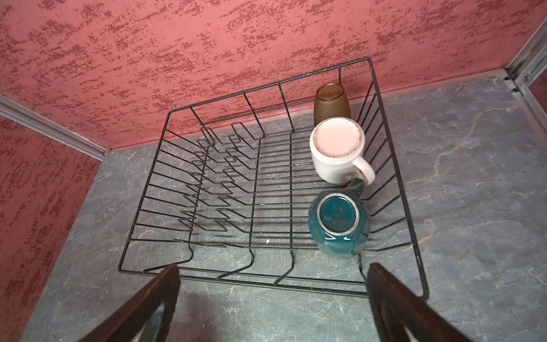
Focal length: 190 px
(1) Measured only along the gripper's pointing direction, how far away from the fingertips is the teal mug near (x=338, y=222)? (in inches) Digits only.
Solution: 4.2
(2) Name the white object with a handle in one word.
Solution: Mug
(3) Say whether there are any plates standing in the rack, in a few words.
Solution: No, there are no plates.
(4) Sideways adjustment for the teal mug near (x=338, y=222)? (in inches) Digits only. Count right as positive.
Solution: 3.2
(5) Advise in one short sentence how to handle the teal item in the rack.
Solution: Grip it gently but firmly and lift it straight up, clear of the wires.
